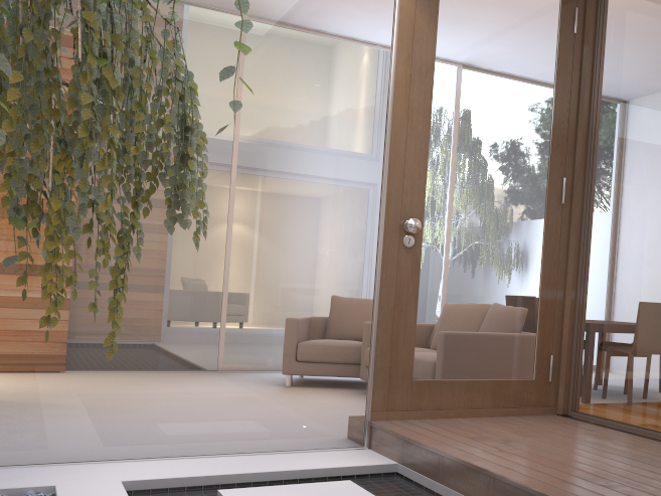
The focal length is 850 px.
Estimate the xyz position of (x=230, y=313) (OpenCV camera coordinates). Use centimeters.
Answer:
(-42, 30, 410)

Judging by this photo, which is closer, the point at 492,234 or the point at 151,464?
the point at 151,464

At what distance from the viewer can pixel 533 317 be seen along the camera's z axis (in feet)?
14.9

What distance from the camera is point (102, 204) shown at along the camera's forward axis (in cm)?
160

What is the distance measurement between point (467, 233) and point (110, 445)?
187 centimetres

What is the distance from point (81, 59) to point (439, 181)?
2.98 meters

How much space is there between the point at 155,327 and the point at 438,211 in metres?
1.40

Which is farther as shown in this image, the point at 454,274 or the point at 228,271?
the point at 454,274

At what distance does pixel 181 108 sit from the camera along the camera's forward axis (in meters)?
2.02

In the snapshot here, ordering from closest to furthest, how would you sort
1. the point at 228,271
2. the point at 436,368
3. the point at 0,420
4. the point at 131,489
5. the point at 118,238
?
the point at 118,238 → the point at 131,489 → the point at 0,420 → the point at 228,271 → the point at 436,368

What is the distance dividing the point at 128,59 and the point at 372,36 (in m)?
2.49

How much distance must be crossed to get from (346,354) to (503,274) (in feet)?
3.06

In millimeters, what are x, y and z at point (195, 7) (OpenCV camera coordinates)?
(-556, -1027, 4099)

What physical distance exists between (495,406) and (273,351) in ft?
3.94

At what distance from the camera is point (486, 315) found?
14.6 ft

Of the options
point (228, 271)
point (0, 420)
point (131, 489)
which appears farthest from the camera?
point (228, 271)

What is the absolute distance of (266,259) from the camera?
415 cm

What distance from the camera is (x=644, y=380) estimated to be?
3.92 m

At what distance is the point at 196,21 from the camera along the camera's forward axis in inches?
161

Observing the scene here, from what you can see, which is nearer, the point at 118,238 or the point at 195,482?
the point at 118,238

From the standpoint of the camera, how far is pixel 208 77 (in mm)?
4104

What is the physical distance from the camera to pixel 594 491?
266 cm

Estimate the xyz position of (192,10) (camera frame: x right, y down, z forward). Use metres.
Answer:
(-0.57, -1.01, 4.09)
